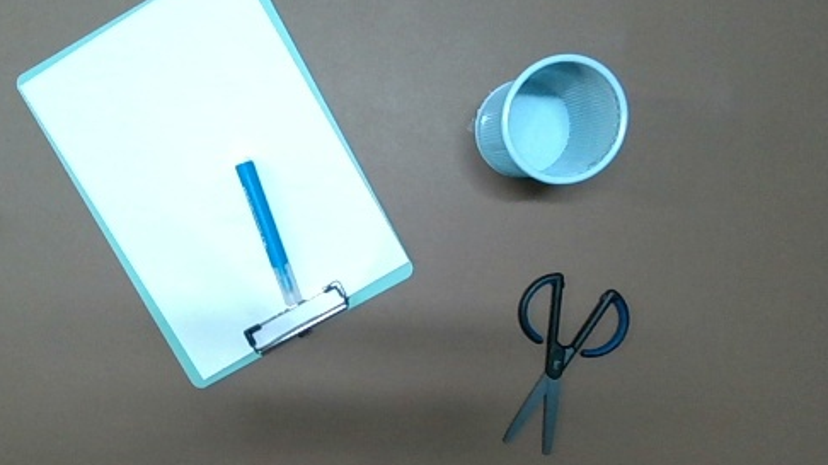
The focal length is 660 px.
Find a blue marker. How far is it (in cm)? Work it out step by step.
Location: (249, 179)
Edges: (243, 162), (295, 306)
Size in the image = √((295 − 243)² + (306 − 162)²) = 153 px
Real size ≈ 13.1 cm
Depth = focal length × real size / size in the image = 660 × 13.1 / 153 = 56.5 cm
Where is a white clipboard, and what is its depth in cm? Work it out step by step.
Location: (193, 86)
Edges: (106, 236), (328, 109)
Size in the image = √((328 − 106)² + (236 − 109)²) = 256 px
Real size ≈ 22.1 cm
Depth = focal length × real size / size in the image = 660 × 22.1 / 256 = 57.0 cm
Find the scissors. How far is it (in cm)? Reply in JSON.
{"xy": [546, 392], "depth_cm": 59.0}
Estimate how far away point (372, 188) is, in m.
0.57
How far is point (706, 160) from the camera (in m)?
0.56
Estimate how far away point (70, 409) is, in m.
0.60
